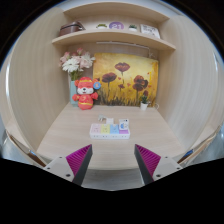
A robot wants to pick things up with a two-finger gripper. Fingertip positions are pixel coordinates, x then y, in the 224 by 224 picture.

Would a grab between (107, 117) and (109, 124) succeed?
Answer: No

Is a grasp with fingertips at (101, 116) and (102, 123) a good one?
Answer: Yes

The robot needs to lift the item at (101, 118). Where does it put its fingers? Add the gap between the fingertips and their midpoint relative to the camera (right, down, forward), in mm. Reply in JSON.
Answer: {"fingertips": [[97, 120], [106, 119]], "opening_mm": 54, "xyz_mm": [-58, 50, 503]}

